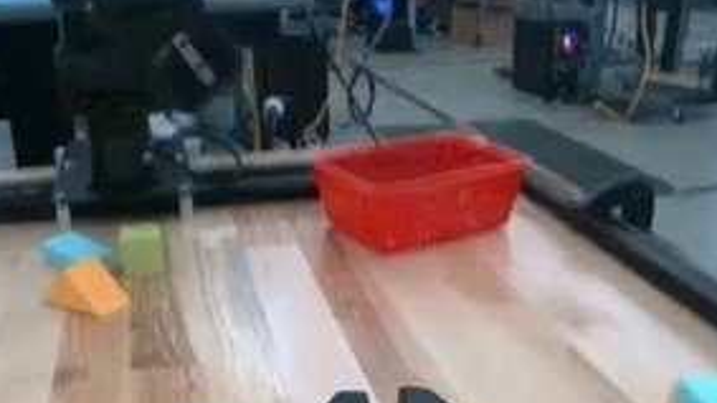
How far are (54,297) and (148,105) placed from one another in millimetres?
225

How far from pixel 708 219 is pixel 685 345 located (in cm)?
312.0

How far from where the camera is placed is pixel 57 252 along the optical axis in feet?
1.86

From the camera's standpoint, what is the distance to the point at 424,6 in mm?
5336

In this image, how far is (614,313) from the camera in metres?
0.55

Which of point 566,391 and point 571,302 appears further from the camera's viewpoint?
point 571,302

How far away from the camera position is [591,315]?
0.54 m

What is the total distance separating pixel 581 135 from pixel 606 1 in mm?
879

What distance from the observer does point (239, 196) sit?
76.2cm

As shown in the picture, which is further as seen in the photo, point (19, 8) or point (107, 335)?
point (19, 8)

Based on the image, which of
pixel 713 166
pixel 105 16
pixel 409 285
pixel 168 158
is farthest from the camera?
pixel 713 166

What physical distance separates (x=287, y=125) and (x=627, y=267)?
41.05 inches

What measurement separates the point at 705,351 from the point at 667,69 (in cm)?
476.6

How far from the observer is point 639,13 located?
4.80 metres

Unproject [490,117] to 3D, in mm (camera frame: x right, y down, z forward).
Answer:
(714, -449, 4687)

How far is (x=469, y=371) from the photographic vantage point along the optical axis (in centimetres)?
47.1

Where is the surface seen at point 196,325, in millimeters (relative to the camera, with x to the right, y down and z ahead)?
(-106, 81, 526)

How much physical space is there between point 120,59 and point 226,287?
22.7 centimetres

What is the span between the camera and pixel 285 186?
771mm

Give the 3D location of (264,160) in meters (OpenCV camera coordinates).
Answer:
(-0.101, -0.041, 0.878)

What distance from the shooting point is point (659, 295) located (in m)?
0.57

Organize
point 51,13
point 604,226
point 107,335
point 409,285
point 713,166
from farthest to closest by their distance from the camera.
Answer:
point 713,166 > point 51,13 > point 604,226 > point 409,285 > point 107,335

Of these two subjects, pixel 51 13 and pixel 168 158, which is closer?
pixel 168 158
